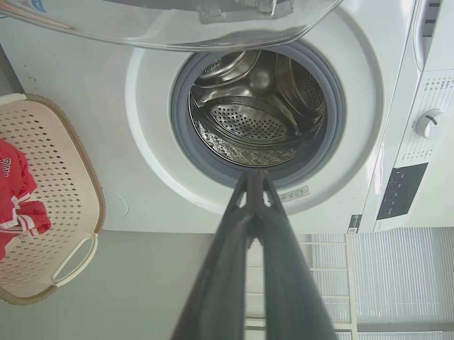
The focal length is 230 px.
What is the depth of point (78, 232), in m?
0.481
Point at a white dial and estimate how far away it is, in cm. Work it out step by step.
Pixel: (432, 124)
Endpoints: (425, 138), (438, 110)
Span in pixels = sqrt((438 - 425)**2 + (138 - 110)**2) = 31 px
Physical span ~ 5.6 cm
Distance = focal length * physical span / span in pixels = 230 * 5.6 / 31 = 41.5 cm
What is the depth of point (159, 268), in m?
0.913
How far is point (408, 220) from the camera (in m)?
0.606
